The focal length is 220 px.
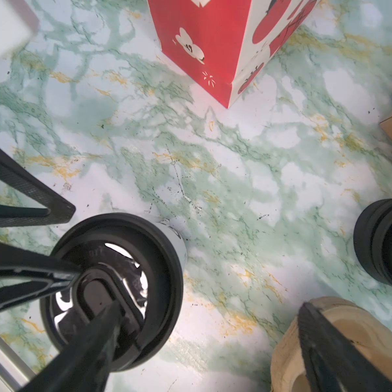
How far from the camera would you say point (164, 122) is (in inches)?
10.38

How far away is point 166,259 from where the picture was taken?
13.3 centimetres

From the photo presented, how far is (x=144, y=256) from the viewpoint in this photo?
127mm

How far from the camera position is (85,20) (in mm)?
280

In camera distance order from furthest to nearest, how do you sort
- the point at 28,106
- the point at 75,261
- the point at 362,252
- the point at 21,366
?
the point at 28,106
the point at 21,366
the point at 362,252
the point at 75,261

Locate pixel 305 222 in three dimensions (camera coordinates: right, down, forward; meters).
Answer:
(0.126, 0.028, 0.245)

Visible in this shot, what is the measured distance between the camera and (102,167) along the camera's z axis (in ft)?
0.864

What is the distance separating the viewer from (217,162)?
0.256 meters

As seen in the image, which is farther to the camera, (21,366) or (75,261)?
(21,366)

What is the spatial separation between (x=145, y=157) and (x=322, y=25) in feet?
0.889

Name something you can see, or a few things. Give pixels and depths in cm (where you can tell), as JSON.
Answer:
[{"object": "black lid", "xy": [162, 265], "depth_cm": 13.2}, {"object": "brown cup carriers", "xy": [352, 339]}]

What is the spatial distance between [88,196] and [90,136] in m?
0.068

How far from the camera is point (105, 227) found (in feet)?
0.451

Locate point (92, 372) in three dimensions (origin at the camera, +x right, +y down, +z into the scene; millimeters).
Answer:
(-35, 56, 78)

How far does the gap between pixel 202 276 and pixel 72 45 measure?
30.9cm

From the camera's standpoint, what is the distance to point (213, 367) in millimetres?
239

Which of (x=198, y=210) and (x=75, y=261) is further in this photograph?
(x=198, y=210)

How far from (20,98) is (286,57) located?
33.1 cm
